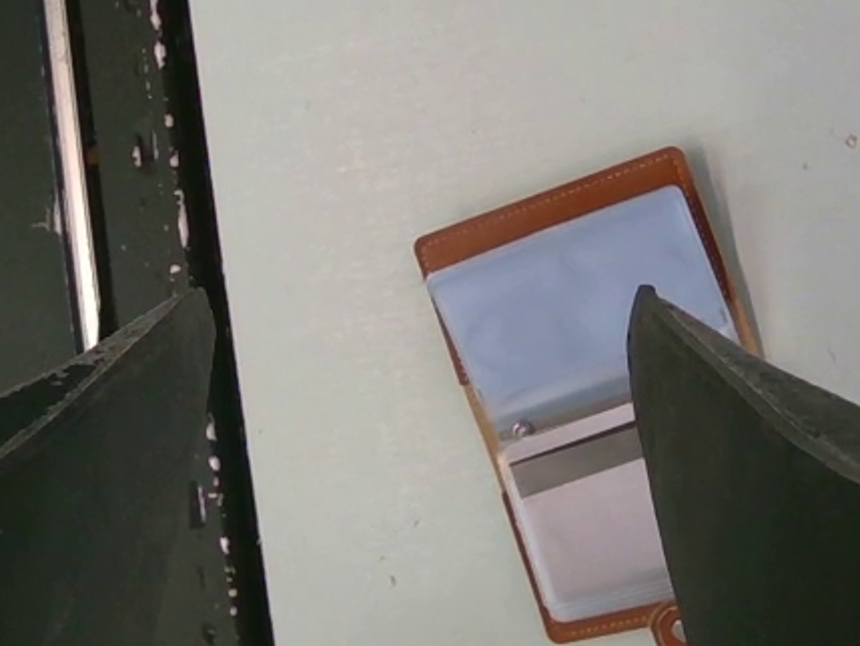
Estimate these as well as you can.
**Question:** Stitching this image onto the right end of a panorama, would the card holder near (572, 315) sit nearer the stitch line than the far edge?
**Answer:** no

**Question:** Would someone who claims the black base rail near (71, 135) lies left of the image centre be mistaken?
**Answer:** no

